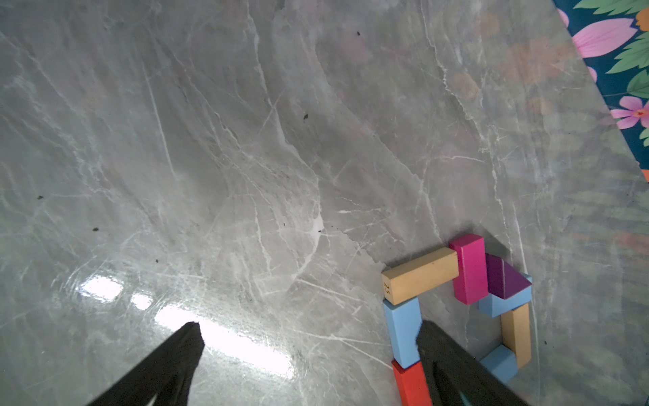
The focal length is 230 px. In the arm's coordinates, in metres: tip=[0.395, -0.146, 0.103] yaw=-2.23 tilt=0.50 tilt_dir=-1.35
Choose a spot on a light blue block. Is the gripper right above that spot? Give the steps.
Light blue block: at (402, 332)
Going straight down, the gripper lands at: (278, 263)
Gap right in the picture: about 0.109 m
Gap up in the picture: about -0.067 m
Picture right, in the arm's axes = (cos(yaw), sin(yaw)) = (cos(-2.23), sin(-2.23)) = (-0.612, -0.790)
Picture up, in the arm's axes = (-sin(yaw), cos(yaw)) = (0.790, -0.612)
Move = gap right * picture right + gap up * picture up = 0.109 * (-0.612, -0.790) + (-0.067) * (0.790, -0.612) = (-0.120, -0.045) m
Goal = tip + move = (0.395, -0.146) + (-0.120, -0.045) = (0.275, -0.191) m
Distance to move = sqrt((-0.120)^2 + (-0.045)^2) = 0.128 m
Lined up (within 0.02 m)? 0.128 >= 0.02, so no
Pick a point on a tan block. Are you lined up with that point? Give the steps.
Tan block: at (419, 277)
Going straight down, the gripper lands at: (278, 263)
Gap right in the picture: about 0.124 m
Gap up in the picture: about -0.021 m
Picture right, in the arm's axes = (cos(yaw), sin(yaw)) = (cos(-2.23), sin(-2.23)) = (-0.612, -0.790)
Picture up, in the arm's axes = (-sin(yaw), cos(yaw)) = (0.790, -0.612)
Move = gap right * picture right + gap up * picture up = 0.124 * (-0.612, -0.790) + (-0.021) * (0.790, -0.612) = (-0.092, -0.085) m
Goal = tip + move = (0.395, -0.146) + (-0.092, -0.085) = (0.303, -0.231) m
Distance to move = sqrt((-0.092)^2 + (-0.085)^2) = 0.125 m
Lined up (within 0.02 m)? 0.125 >= 0.02, so no
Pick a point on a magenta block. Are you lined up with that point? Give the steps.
Magenta block: at (469, 269)
Going straight down, the gripper lands at: (278, 263)
Gap right in the picture: about 0.184 m
Gap up in the picture: about -0.021 m
Picture right, in the arm's axes = (cos(yaw), sin(yaw)) = (cos(-2.23), sin(-2.23)) = (-0.612, -0.790)
Picture up, in the arm's axes = (-sin(yaw), cos(yaw)) = (0.790, -0.612)
Move = gap right * picture right + gap up * picture up = 0.184 * (-0.612, -0.790) + (-0.021) * (0.790, -0.612) = (-0.129, -0.133) m
Goal = tip + move = (0.395, -0.146) + (-0.129, -0.133) = (0.266, -0.279) m
Distance to move = sqrt((-0.129)^2 + (-0.133)^2) = 0.185 m
Lined up (within 0.02 m)? 0.185 >= 0.02, so no
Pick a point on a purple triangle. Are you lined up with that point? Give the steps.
Purple triangle: at (505, 281)
Going straight down, the gripper lands at: (278, 263)
Gap right in the picture: about 0.214 m
Gap up in the picture: about -0.030 m
Picture right, in the arm's axes = (cos(yaw), sin(yaw)) = (cos(-2.23), sin(-2.23)) = (-0.612, -0.790)
Picture up, in the arm's axes = (-sin(yaw), cos(yaw)) = (0.790, -0.612)
Move = gap right * picture right + gap up * picture up = 0.214 * (-0.612, -0.790) + (-0.030) * (0.790, -0.612) = (-0.155, -0.151) m
Goal = tip + move = (0.395, -0.146) + (-0.155, -0.151) = (0.240, -0.297) m
Distance to move = sqrt((-0.155)^2 + (-0.151)^2) = 0.216 m
Lined up (within 0.02 m)? 0.216 >= 0.02, so no
